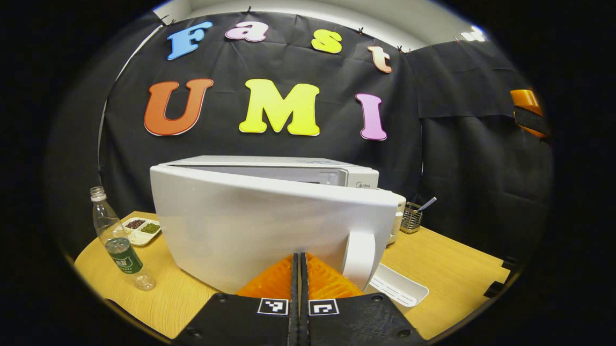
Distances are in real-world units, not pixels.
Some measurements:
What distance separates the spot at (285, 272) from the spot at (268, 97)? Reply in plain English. The spot at (285, 272) and the spot at (268, 97) sit about 717 millimetres from each other.
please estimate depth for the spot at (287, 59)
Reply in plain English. From the look of it, the spot at (287, 59) is 660 millimetres from the camera.
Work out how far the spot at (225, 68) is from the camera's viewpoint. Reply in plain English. Relative to the camera, the spot at (225, 68) sits at a depth of 559 millimetres.
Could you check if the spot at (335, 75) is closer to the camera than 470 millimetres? no
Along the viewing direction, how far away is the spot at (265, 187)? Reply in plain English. The depth of the spot at (265, 187) is 137 millimetres.
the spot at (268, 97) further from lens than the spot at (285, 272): yes
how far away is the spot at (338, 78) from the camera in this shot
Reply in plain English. The spot at (338, 78) has a depth from the camera of 739 millimetres.
